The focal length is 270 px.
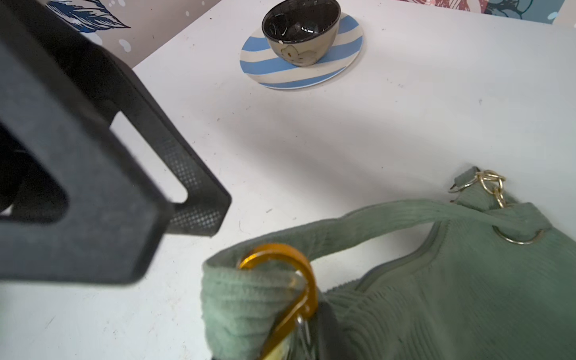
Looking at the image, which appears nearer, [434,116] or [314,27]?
[434,116]

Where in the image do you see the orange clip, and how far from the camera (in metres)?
(284, 318), 0.076 metres

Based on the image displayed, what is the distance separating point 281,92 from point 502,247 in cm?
30.5

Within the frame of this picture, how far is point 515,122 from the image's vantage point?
11.71 inches

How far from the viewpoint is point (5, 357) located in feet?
0.897

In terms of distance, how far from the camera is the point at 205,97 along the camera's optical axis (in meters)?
0.423

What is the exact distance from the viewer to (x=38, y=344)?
273 millimetres

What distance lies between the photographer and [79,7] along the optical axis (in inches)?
18.33

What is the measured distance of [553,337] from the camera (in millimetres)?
180

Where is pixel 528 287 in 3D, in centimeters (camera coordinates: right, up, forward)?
(16.9, -7.0, 19.7)

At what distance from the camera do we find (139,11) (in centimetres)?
54.0

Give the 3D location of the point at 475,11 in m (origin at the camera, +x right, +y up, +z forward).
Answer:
(0.307, 0.260, 0.435)

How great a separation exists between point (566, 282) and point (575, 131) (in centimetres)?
17.5

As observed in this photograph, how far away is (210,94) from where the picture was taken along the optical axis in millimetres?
426

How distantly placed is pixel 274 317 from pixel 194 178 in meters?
0.050

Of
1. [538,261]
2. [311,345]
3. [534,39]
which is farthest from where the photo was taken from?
[534,39]

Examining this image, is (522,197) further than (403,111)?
No

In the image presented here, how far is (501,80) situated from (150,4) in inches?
25.50
